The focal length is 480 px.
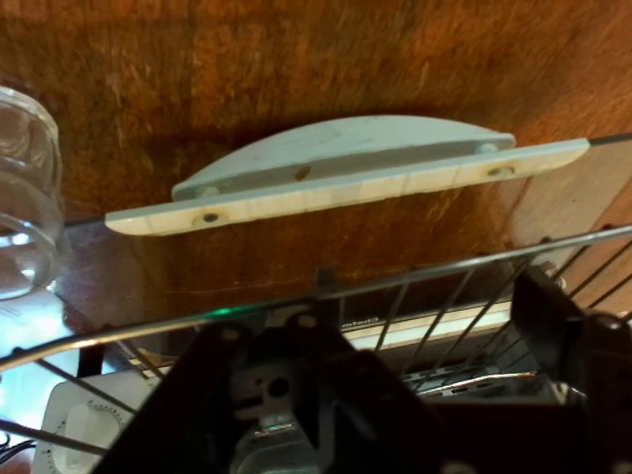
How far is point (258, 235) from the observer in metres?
0.274

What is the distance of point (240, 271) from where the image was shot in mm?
301

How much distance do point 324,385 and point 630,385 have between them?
0.192 feet

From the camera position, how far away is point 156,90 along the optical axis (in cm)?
19.0

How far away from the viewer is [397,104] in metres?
0.215

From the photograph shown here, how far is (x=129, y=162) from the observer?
0.217 metres

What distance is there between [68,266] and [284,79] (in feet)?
0.536

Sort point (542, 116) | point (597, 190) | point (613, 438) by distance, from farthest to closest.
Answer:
point (597, 190) → point (542, 116) → point (613, 438)

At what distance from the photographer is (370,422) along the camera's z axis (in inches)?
3.20

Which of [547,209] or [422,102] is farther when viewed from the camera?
[547,209]

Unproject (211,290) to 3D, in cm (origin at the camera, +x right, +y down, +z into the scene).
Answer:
(-6.7, 3.5, 31.4)

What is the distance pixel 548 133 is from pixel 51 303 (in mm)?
300

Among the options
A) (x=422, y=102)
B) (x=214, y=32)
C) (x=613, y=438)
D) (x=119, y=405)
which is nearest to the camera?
(x=613, y=438)

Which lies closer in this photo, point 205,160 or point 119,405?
point 205,160

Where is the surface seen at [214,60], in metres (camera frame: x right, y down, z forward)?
(-0.038, -0.066, 0.183)

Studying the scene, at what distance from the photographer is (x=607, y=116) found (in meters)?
0.246

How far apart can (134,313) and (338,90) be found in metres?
0.208

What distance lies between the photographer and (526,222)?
0.311 m

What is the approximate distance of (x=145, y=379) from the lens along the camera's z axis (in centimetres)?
33.7

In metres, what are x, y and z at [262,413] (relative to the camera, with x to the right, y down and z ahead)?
(-0.013, 0.043, 0.118)

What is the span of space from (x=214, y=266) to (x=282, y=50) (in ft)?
0.486

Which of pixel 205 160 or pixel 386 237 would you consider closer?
pixel 205 160

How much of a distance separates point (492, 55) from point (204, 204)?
135 millimetres
